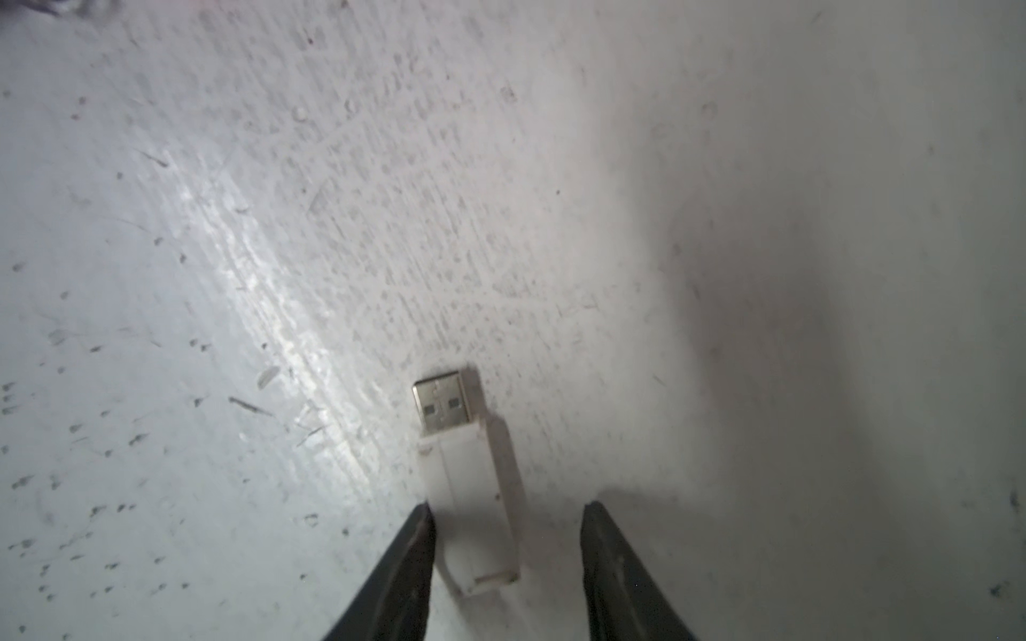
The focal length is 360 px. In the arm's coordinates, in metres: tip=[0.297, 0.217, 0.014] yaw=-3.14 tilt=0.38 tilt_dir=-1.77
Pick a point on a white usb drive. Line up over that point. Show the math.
White usb drive: pixel (472, 500)
Where the gripper would land: (511, 523)
Offset right in the image ≈ -0.010 m
Offset up in the image ≈ 0.007 m
Image right, in the arm's axes = (cos(yaw), sin(yaw)) = (cos(-3.14), sin(-3.14)) = (-1.000, -0.002)
Image up, in the arm's axes = (-sin(yaw), cos(yaw)) = (0.002, -1.000)
Move = offset right × image right + offset up × image up = -0.010 × (-1.000, -0.002) + 0.007 × (0.002, -1.000) = (0.010, -0.007) m
Target = tip + move = (0.297, 0.217) + (0.010, -0.007) = (0.307, 0.210) m
Distance to move = √(0.010² + (-0.007)²) = 0.012 m
Already lined up (within 0.02 m)? 0.012 < 0.02, so yes
